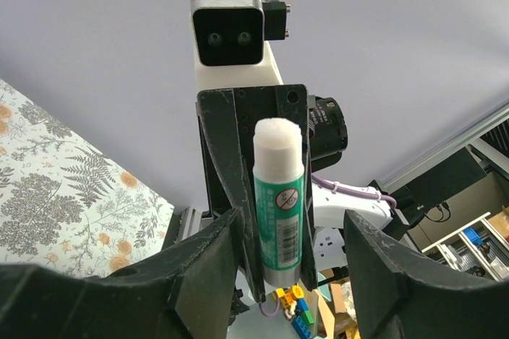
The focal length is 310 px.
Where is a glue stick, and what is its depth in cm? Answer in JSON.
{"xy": [276, 140], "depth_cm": 10.5}
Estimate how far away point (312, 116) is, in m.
0.287
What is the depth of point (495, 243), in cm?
371.1
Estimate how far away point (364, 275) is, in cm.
10.2
